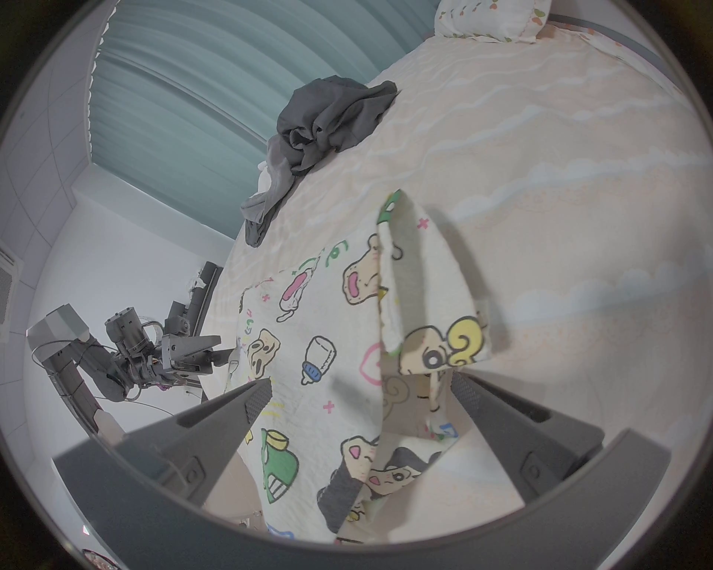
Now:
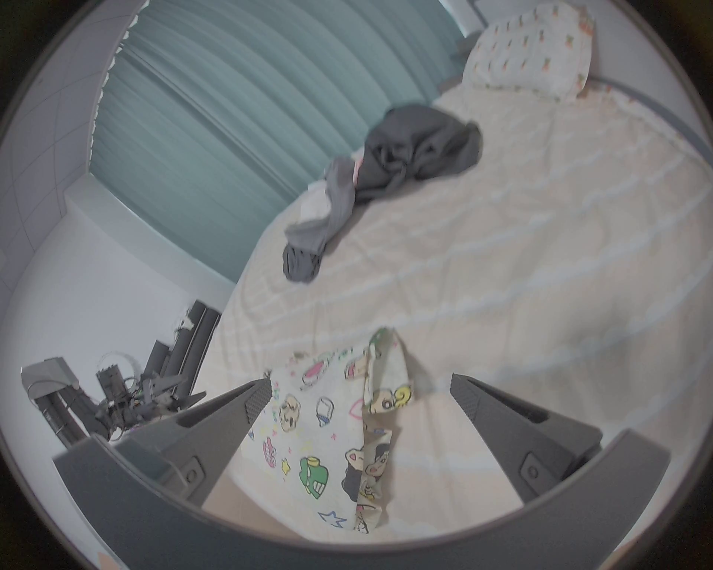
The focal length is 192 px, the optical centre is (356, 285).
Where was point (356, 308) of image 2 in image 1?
[264, 269]
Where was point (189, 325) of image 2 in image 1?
[202, 285]
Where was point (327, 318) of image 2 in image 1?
[254, 276]
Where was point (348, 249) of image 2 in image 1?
[279, 219]
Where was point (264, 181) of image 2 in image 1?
[254, 146]
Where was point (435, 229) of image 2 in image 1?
[314, 203]
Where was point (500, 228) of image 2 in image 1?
[338, 202]
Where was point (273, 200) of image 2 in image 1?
hidden
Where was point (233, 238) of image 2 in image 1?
[234, 201]
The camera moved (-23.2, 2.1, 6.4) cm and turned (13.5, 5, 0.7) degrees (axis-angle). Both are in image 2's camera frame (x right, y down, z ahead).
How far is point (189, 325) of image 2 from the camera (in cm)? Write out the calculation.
Same point in image 1: (202, 285)
Lens distortion: too large to triangulate
Depth ~ 173.8 cm
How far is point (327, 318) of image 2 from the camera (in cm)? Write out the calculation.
Same point in image 1: (254, 276)
Lens distortion: too large to triangulate
Depth ~ 33.9 cm
